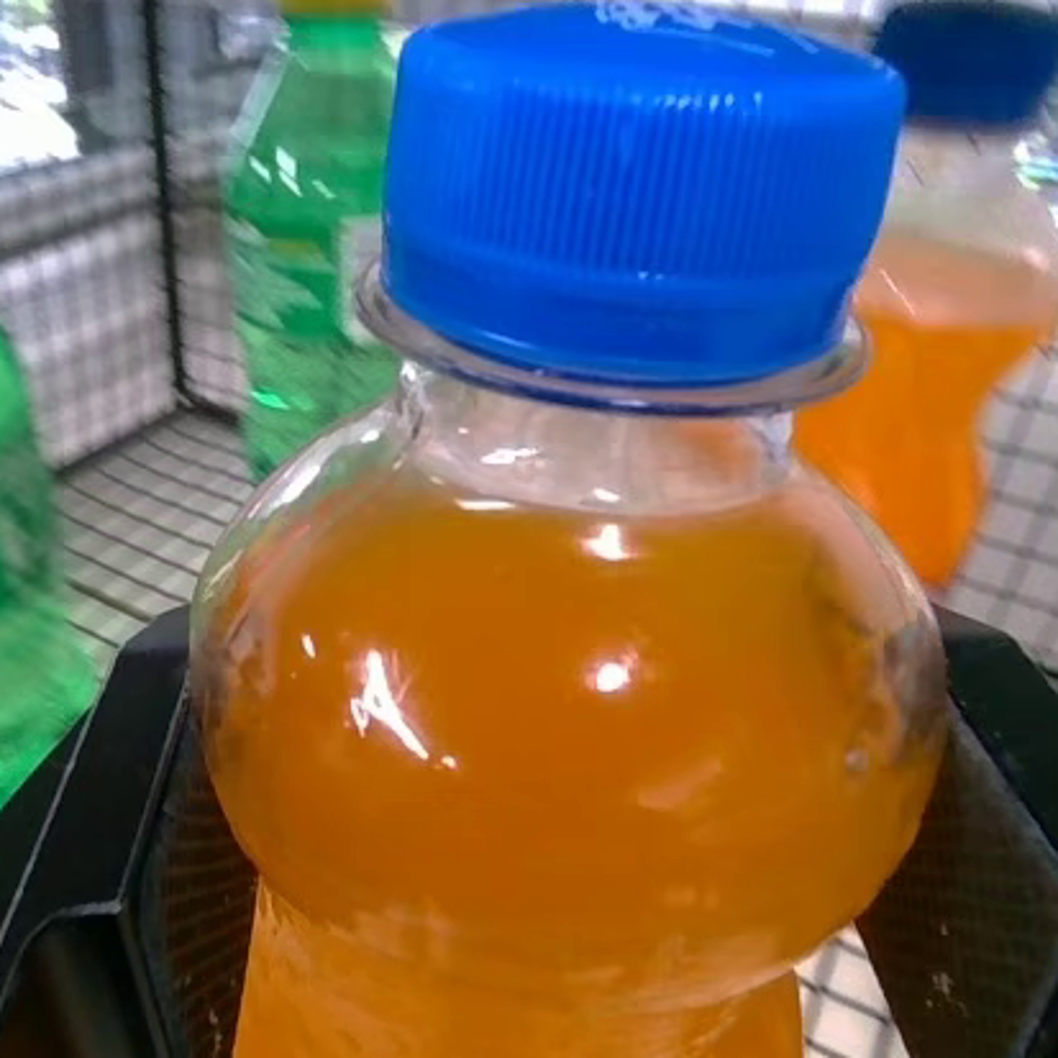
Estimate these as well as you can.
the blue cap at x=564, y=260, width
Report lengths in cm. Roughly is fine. 3cm.
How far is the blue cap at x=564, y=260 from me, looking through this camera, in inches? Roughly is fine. 2in.
